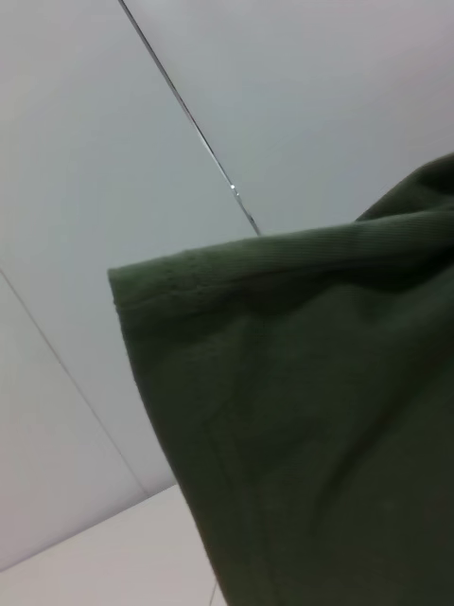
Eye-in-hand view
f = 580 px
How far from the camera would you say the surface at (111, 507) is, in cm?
94.8 cm
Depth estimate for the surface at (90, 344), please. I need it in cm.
89.4 cm
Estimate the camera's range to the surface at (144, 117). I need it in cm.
81.6 cm
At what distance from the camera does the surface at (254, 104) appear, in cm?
79.6 cm
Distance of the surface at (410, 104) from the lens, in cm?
78.1 cm
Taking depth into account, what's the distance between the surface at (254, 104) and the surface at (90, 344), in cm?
43.0 cm
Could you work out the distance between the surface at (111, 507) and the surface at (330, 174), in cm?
62.8 cm
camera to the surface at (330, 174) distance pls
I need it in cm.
80.7 cm
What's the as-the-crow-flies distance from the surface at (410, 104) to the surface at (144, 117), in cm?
36.4 cm
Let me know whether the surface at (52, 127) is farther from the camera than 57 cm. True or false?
true
